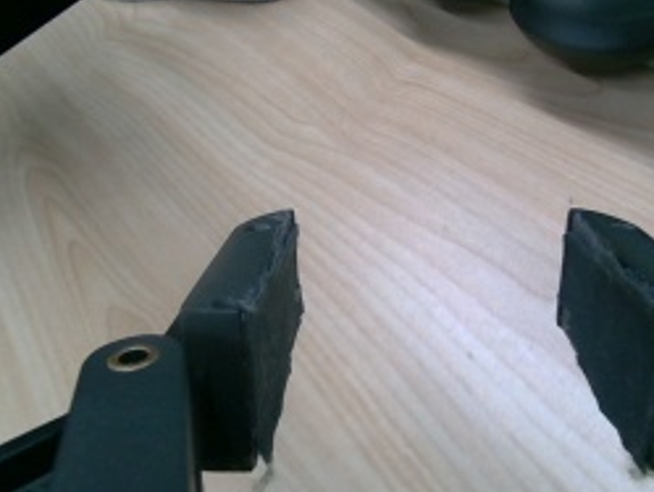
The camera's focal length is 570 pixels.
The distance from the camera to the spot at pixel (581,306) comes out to 9 cm.
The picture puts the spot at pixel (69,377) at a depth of 26 cm.
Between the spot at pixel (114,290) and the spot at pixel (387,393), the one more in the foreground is the spot at pixel (387,393).
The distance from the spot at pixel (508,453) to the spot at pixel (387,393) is 5 cm.
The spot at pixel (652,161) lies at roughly 21 cm from the camera.
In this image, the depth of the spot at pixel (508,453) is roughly 18 cm.
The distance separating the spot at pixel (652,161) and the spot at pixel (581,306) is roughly 15 cm.
